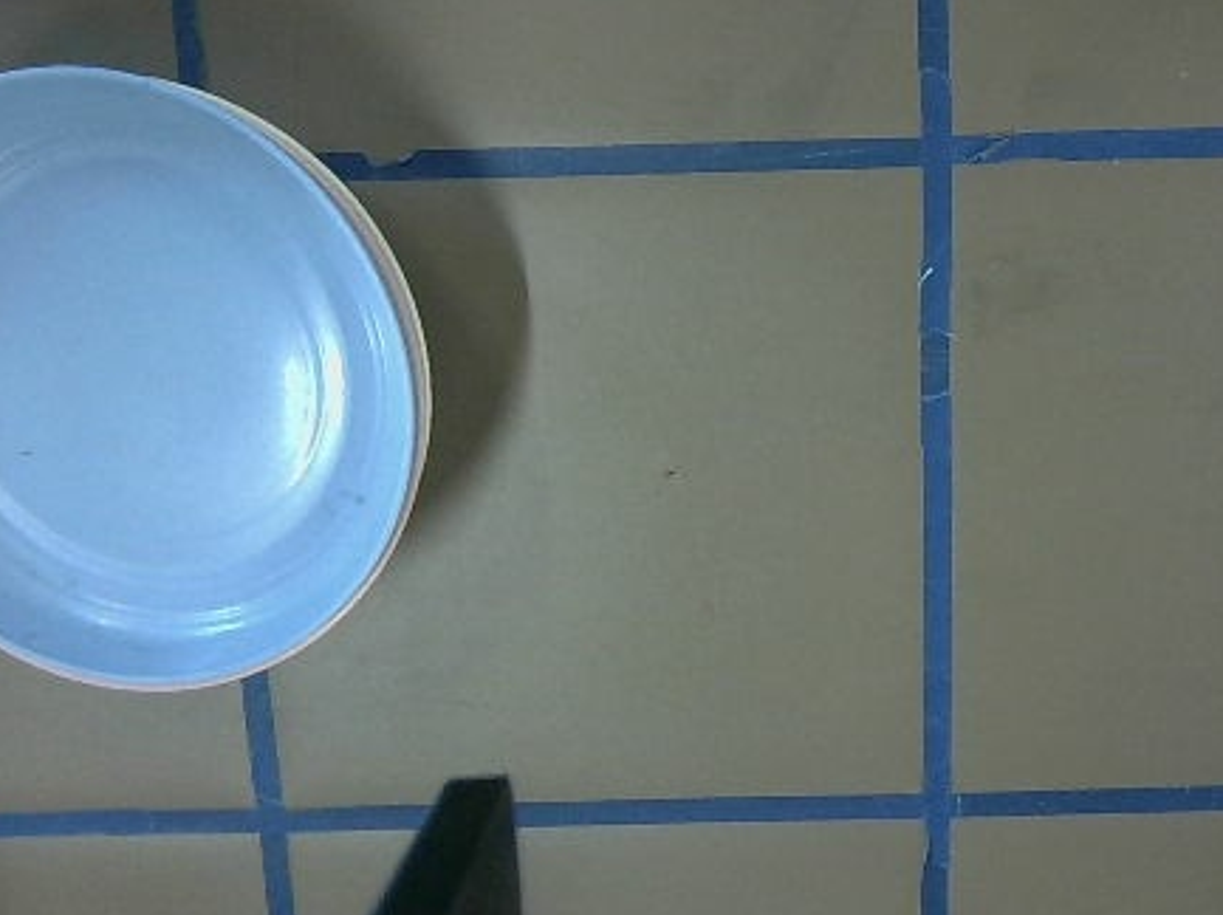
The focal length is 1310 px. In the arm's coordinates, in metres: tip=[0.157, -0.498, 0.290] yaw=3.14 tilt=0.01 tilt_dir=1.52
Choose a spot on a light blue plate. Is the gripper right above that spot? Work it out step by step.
Light blue plate: pixel (168, 371)
Where the gripper would land: (848, 389)
Offset right in the picture ~ -0.230 m
Offset up in the picture ~ 0.013 m
Picture right, in the arm's axes = (cos(yaw), sin(yaw)) = (cos(3.14), sin(3.14)) = (-1.000, 0.002)
Picture up, in the arm's axes = (-sin(yaw), cos(yaw)) = (-0.002, -1.000)
Move = offset right * picture right + offset up * picture up = -0.230 * (-1.000, 0.002) + 0.013 * (-0.002, -1.000) = (0.230, -0.013) m
Target = tip + move = (0.157, -0.498) + (0.230, -0.013) = (0.387, -0.511) m
Length of the move = sqrt(0.230**2 + (-0.013)**2) = 0.230 m
Lined up (within 0.02 m)? 0.230 >= 0.02, so no
